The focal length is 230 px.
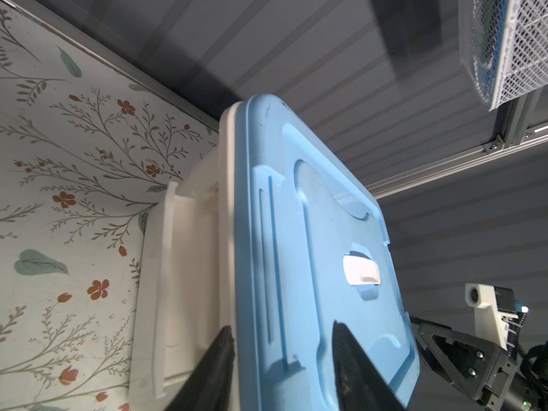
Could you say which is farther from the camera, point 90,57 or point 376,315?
point 90,57

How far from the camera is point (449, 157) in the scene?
605 mm

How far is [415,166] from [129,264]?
0.704 meters

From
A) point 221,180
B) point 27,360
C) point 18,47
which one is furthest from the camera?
point 18,47

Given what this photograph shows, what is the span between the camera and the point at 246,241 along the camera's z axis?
11.6 centimetres

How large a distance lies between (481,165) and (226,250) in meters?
0.740

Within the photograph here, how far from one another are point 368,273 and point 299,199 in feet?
0.466

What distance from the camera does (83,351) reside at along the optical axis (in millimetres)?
196

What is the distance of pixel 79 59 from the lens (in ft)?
0.846

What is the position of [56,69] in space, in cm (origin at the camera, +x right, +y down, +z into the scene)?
(-21.6, -12.7, 23.8)

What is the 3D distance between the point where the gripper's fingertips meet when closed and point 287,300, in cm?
2.5

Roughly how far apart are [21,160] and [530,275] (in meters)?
0.832

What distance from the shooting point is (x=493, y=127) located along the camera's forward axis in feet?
1.667

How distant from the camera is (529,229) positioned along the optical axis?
494 millimetres

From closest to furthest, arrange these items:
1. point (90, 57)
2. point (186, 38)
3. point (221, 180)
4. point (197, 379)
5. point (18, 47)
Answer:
point (197, 379) → point (221, 180) → point (18, 47) → point (90, 57) → point (186, 38)

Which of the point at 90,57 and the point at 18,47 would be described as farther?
the point at 90,57

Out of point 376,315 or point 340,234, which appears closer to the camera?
point 340,234

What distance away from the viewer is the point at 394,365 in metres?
0.251

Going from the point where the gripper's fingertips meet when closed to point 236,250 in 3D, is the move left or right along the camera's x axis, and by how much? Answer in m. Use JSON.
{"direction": "left", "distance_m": 0.022}

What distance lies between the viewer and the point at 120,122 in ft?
0.896

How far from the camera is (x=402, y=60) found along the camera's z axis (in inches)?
13.67

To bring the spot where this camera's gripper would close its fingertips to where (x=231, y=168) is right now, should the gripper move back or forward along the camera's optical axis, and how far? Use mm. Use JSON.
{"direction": "forward", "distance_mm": 42}

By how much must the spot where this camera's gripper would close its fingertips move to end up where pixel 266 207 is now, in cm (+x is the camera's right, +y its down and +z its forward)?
(-0.7, -5.0, 3.4)

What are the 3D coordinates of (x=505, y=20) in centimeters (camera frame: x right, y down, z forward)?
(18.3, -13.7, 17.5)

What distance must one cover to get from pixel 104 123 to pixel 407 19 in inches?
15.35

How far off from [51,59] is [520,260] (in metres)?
0.849

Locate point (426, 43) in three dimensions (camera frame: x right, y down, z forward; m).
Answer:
(0.222, -0.220, 0.326)
